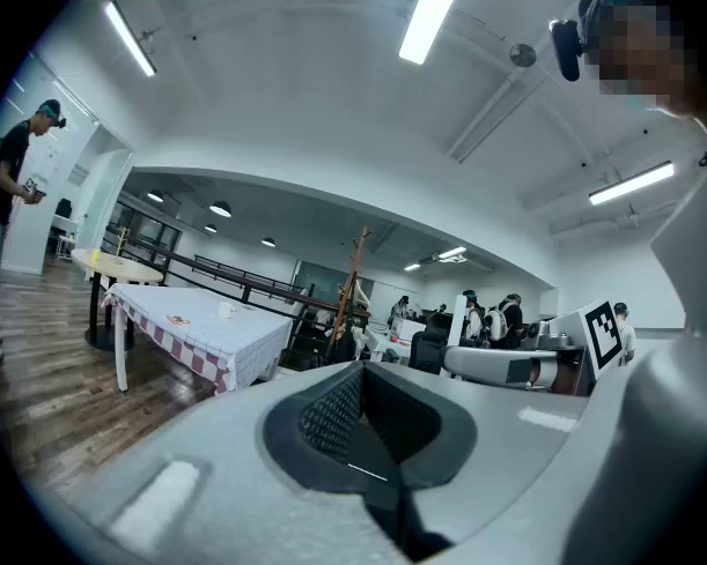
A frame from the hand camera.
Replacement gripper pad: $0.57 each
**Pixel column 331, row 259 is how far from the camera? I need it in m.**
~6.17 m

**quick q: pixel column 425, row 203 farther from cam than pixel column 308, row 257? Write 1 for yes and 0 for no.**
0

**Could you check if the cup at pixel column 227, row 310 is closer to the camera than 2 m? Write 1 for yes and 0 for no.**
1

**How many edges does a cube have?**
A cube has 12 edges.

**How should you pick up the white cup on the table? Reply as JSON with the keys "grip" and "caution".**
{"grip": "close the jaws gently around the sides of the cup and keep it upright", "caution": "avoid squeezing too hard or dragging the tablecloth, and assume it may hold liquid"}

**What's the z-distance of pixel column 435, row 172 from the camera? I need it in m.**
~1.98 m

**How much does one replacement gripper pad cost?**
$0.57 each

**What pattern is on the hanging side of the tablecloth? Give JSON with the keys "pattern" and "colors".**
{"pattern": "checked", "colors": ["dull red", "white"]}

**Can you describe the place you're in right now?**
I'm in a large, bright indoor space with white walls, a wood-look floor and long ceiling lights. A cloth-covered table and a round table stand to the left, near a dark railing. Several people are around, including one standing at the far left and a group in the background on the right.

